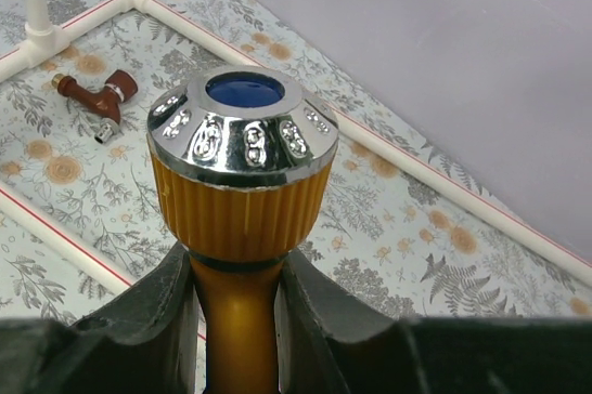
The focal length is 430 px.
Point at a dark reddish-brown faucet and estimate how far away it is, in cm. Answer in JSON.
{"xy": [104, 102], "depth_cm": 53.1}
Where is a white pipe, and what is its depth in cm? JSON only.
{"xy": [351, 129], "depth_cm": 64.0}
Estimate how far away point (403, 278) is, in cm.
52.1
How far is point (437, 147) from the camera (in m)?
0.669
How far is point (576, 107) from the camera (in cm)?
52.0
